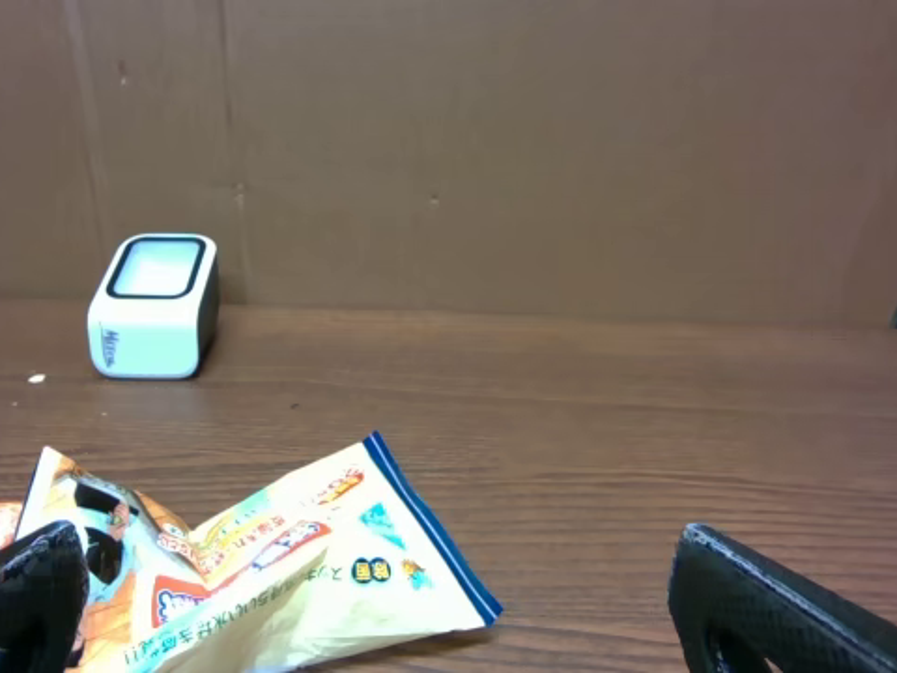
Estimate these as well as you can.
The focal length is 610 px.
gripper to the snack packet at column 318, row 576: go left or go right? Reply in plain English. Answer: Aligning the TCP with the snack packet at column 318, row 576 requires a shift to the left.
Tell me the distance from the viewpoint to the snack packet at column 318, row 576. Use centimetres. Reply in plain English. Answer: The distance from the camera to the snack packet at column 318, row 576 is 26.9 cm.
